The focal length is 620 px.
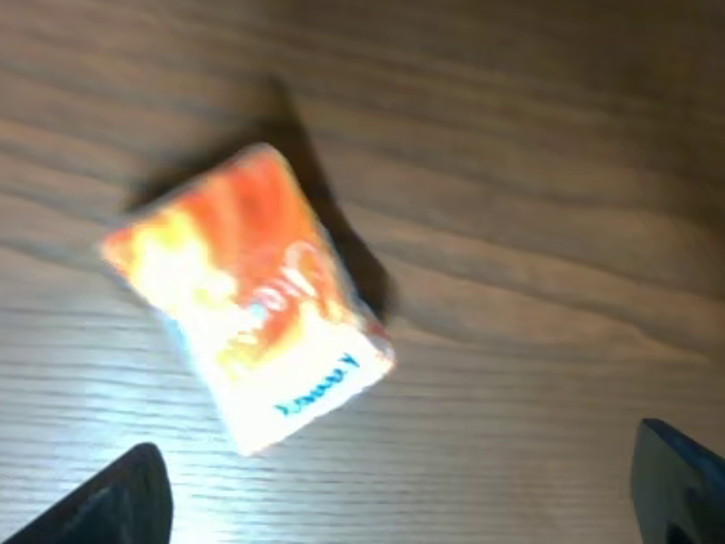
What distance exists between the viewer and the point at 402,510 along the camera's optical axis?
21.4 centimetres

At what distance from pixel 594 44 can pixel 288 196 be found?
0.116m

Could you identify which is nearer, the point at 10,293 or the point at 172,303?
the point at 172,303

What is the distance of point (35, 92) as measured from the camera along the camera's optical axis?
0.176 metres

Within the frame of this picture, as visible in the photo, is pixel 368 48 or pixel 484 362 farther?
pixel 484 362

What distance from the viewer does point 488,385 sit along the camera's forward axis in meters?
0.211

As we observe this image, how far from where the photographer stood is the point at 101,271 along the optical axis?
0.186 metres

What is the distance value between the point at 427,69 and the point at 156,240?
0.320 ft

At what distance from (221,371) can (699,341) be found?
0.561 feet

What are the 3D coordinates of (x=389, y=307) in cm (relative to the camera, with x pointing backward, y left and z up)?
(-20.1, -0.9, -1.1)

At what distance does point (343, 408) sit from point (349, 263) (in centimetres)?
4.8

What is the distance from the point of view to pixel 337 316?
0.533 feet

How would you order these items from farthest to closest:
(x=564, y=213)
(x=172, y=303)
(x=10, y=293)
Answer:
1. (x=564, y=213)
2. (x=10, y=293)
3. (x=172, y=303)

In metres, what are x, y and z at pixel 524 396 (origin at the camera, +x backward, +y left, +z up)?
(-0.214, -0.057, -0.043)

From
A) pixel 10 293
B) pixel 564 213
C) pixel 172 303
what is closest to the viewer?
pixel 172 303

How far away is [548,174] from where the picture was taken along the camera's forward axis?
7.97 inches

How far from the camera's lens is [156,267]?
153 mm

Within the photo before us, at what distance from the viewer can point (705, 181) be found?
0.693 feet

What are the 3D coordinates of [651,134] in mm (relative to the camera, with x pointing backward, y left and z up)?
(-206, -99, 47)

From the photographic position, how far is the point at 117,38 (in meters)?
0.177

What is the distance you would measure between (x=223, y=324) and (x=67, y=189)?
6.8 cm

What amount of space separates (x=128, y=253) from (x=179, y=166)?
0.041 m

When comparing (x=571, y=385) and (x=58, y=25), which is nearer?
(x=58, y=25)
